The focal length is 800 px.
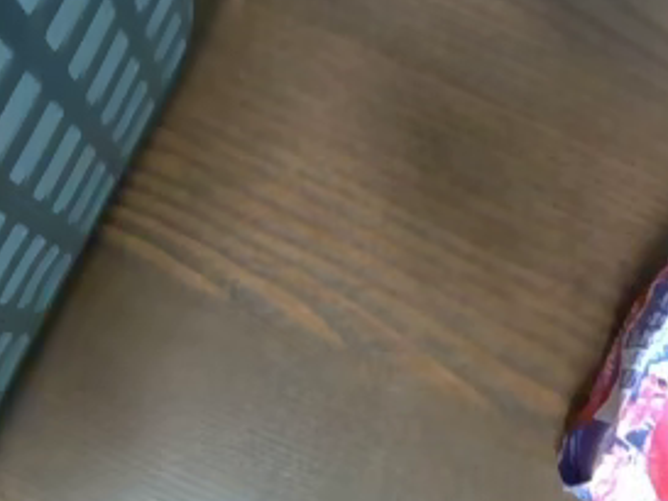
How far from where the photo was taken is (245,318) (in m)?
0.382

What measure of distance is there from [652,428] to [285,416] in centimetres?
16.4

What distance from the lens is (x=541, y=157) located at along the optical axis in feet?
1.301

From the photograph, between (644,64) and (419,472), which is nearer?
(419,472)

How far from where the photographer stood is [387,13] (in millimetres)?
413

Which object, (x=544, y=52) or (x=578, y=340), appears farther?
(x=544, y=52)

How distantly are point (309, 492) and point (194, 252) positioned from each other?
0.126 metres

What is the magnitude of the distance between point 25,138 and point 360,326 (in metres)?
0.187

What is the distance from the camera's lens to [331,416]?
0.372m

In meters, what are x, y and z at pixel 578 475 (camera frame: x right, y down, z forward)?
(0.102, 0.094, 0.320)

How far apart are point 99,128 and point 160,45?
50 millimetres

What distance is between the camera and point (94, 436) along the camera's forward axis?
37.2cm

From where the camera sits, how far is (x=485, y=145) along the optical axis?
398mm

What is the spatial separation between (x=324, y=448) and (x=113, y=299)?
0.122 meters

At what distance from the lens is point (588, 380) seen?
1.225ft

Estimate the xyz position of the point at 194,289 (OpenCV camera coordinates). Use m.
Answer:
(-0.065, 0.019, 0.385)

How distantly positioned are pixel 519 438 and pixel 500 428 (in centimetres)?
1.0

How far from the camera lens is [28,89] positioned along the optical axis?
0.754ft

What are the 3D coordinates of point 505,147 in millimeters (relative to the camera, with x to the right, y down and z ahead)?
(87, -52, 398)

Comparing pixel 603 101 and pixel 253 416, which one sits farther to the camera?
pixel 603 101

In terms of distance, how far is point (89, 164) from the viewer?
1.000ft
